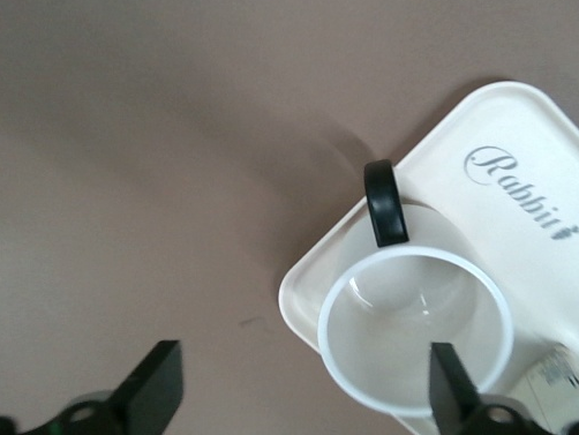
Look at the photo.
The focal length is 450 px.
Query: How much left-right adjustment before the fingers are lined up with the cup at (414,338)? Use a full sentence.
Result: I need to move sideways to line up with the cup at (414,338), and the move is 6 centimetres right.
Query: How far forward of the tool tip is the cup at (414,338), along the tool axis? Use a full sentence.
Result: Looking down the gripper's axis, the fingertips are behind the cup at (414,338) by 12 centimetres.
